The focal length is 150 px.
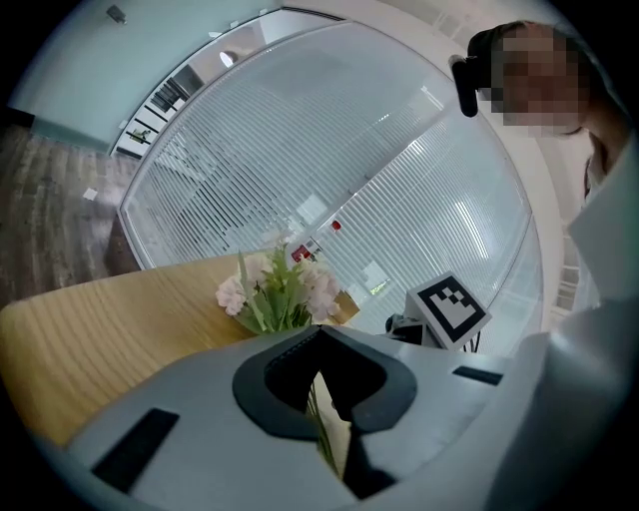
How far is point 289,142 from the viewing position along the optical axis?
52.9cm

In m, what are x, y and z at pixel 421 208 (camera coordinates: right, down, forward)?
(0.452, -0.201, 0.576)

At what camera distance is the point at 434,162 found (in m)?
0.552

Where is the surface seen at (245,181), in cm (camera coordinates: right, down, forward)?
(-30.1, -29.5, 54.3)

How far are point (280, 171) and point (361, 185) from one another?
32.6 cm

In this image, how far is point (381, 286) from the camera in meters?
0.616

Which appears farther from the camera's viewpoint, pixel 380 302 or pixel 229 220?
pixel 380 302

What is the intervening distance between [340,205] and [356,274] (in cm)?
28.7

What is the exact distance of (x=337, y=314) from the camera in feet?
1.540

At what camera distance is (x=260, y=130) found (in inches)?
20.43

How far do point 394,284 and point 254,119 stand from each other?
975 mm

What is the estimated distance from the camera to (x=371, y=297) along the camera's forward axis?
62.1 cm

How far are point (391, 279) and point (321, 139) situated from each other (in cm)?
66.4

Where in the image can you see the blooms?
(280, 295)

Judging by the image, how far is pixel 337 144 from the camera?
0.534 meters

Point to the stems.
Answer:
(322, 424)

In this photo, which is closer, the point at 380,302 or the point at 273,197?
the point at 273,197

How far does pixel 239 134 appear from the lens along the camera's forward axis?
20.39 inches
